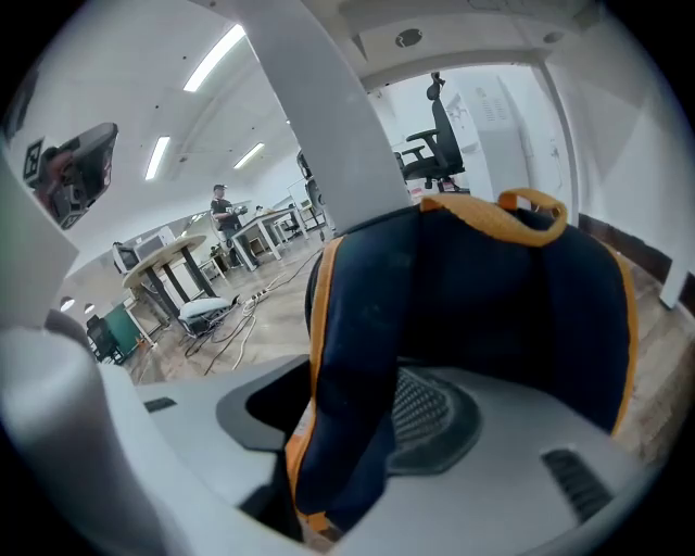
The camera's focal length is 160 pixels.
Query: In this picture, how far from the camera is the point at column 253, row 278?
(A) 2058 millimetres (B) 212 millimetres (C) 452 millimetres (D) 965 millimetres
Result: (A)
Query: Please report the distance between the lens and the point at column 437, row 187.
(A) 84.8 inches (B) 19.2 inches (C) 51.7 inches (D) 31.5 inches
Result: (C)
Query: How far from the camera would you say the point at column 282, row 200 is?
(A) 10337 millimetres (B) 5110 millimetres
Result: (B)
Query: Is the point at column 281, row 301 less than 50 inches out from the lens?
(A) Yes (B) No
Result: (A)
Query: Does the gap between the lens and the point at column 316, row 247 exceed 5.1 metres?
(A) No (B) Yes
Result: (A)
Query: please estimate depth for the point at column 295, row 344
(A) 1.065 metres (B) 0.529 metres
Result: (B)
